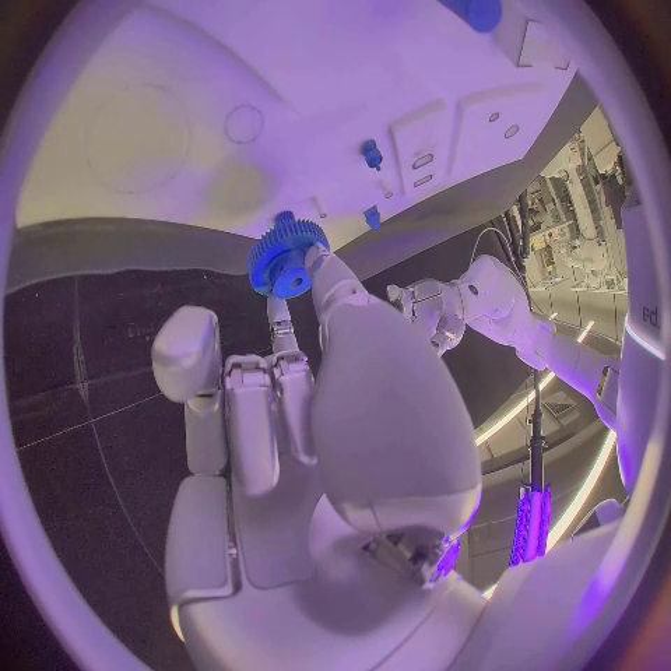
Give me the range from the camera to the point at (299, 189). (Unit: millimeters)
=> 151
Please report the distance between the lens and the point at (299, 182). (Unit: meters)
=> 0.14
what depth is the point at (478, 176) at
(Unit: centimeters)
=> 19
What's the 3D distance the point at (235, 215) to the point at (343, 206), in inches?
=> 5
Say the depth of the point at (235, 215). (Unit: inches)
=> 6
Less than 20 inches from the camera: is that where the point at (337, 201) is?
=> yes
